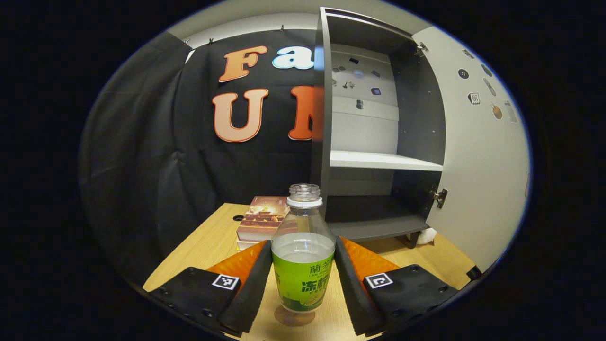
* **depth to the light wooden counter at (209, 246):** 17 inches
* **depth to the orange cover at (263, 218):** 18 inches
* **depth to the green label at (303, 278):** 4 inches
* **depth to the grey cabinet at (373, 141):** 23 inches
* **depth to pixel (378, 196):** 24 inches
